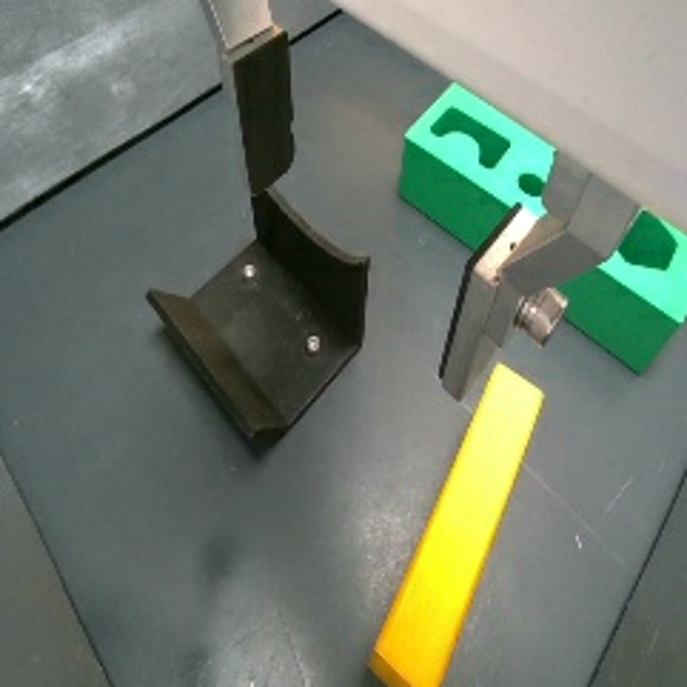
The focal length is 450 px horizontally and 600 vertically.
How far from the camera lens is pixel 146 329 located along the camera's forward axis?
34.6 centimetres

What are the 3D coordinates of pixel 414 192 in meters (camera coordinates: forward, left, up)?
(0.404, -0.065, 0.103)

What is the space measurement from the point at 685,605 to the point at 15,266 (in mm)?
507

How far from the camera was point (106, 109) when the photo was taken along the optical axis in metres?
0.42

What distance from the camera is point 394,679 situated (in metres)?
0.21

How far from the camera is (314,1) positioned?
1.767 ft

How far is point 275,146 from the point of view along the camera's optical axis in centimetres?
17.1

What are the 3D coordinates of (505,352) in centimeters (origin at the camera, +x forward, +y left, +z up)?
(34.6, -12.6, -0.5)

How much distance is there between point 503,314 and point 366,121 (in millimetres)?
391

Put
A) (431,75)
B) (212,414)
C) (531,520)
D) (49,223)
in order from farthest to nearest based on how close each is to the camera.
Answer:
(431,75)
(49,223)
(212,414)
(531,520)

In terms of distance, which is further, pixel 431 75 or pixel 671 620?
pixel 431 75

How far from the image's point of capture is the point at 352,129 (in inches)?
18.17

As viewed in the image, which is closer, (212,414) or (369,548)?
(369,548)

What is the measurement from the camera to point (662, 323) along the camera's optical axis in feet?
1.01

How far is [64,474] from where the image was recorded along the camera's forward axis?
0.29 meters

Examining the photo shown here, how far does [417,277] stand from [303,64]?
267mm

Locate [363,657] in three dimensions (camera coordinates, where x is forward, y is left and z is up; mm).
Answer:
(253, -11, -134)

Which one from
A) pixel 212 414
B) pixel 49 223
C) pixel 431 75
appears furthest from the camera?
pixel 431 75

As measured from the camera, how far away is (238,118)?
156 millimetres

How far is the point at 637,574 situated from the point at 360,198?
0.989 ft

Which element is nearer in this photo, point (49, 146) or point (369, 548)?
point (369, 548)

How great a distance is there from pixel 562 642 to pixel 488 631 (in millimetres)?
43

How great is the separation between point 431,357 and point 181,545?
202 mm
